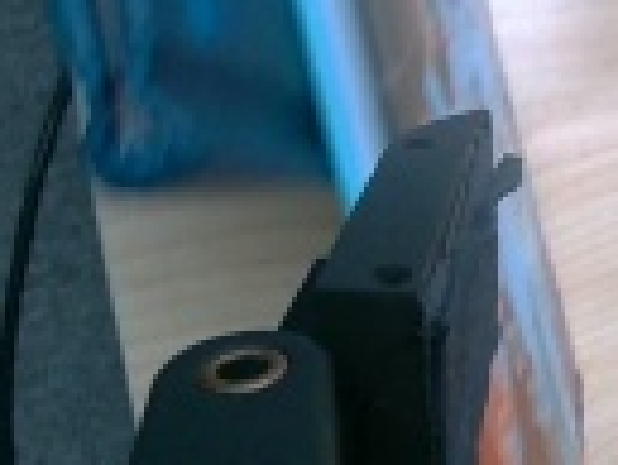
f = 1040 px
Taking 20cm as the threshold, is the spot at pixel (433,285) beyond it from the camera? no
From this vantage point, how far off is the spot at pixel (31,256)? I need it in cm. 99.4cm or so.
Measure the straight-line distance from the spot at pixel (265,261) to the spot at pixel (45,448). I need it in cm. That's roughly 68.2cm.
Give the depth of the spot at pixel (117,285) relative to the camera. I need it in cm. 35.6cm from the camera.
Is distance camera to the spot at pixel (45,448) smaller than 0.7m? no
